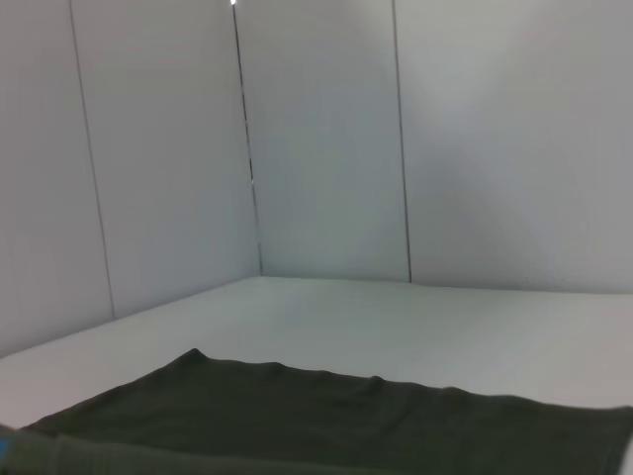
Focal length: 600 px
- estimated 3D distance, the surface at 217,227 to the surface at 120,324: 321 mm
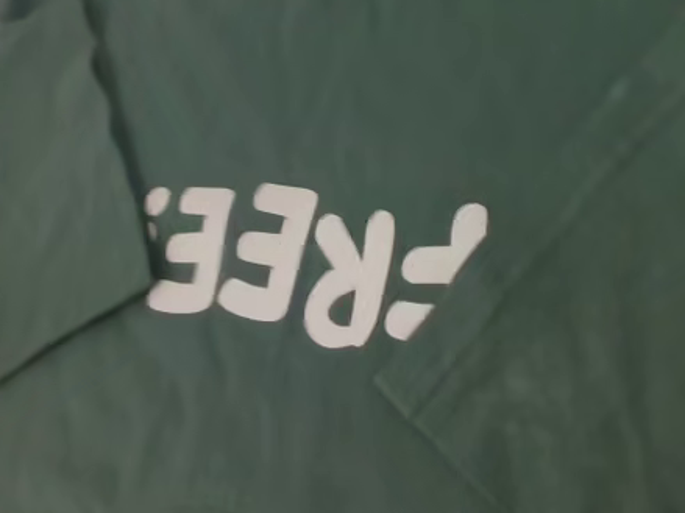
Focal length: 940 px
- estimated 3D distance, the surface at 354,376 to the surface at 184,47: 195 mm
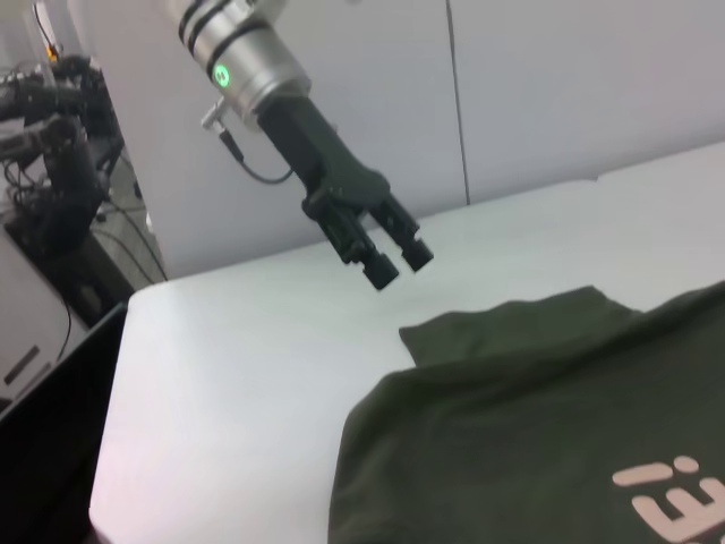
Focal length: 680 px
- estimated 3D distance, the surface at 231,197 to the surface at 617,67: 522 mm
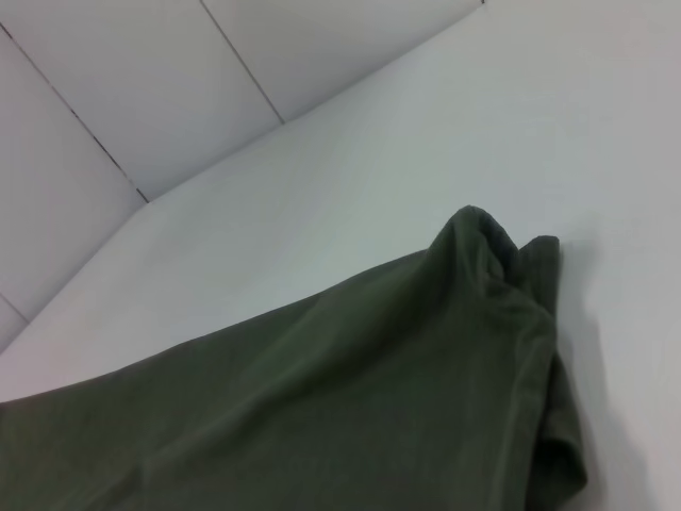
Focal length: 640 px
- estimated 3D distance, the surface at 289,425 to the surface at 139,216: 1029 mm
